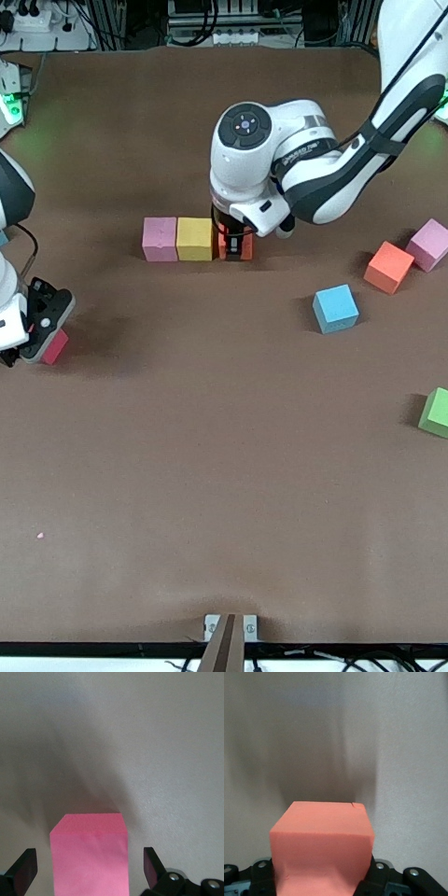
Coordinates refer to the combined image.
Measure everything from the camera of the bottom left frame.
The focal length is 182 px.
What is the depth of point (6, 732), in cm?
18.7
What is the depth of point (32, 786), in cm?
19.3
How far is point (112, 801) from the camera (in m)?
0.192
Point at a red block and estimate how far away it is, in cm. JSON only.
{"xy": [90, 854], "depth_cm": 13.4}
